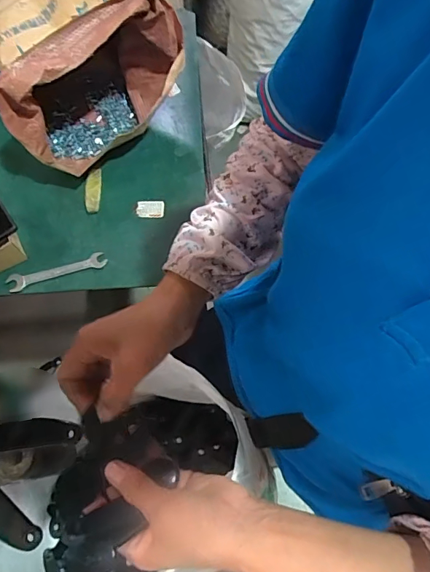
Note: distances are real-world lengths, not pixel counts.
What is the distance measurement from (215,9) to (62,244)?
5.866 feet

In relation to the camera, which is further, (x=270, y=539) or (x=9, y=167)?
(x=9, y=167)

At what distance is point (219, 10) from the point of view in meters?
1.944

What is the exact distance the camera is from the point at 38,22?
577mm

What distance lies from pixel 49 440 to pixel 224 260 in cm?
18.8

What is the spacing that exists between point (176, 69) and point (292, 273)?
1.519 ft

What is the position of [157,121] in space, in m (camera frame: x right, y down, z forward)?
(-0.099, -0.280, 0.714)

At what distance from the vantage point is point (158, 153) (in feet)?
2.270

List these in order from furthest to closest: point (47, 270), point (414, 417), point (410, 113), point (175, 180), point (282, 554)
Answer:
1. point (175, 180)
2. point (47, 270)
3. point (282, 554)
4. point (414, 417)
5. point (410, 113)

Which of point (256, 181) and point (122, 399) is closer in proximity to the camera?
point (122, 399)

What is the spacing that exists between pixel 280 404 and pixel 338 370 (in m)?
0.136

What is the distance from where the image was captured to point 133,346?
0.321 m

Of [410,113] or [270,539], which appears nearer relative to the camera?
[410,113]

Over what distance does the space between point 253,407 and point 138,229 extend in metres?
0.321

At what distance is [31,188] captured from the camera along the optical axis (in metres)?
0.645

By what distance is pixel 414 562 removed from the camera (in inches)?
11.34

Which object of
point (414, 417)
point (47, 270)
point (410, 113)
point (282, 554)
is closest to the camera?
point (410, 113)

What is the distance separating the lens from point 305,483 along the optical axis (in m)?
0.419

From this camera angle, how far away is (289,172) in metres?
0.361

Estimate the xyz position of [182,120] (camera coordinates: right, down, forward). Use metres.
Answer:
(-0.056, -0.284, 0.718)

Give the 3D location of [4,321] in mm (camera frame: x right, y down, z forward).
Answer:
(-609, 102, 1213)

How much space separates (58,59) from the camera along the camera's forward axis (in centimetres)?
53.3

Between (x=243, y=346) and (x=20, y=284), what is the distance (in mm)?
327
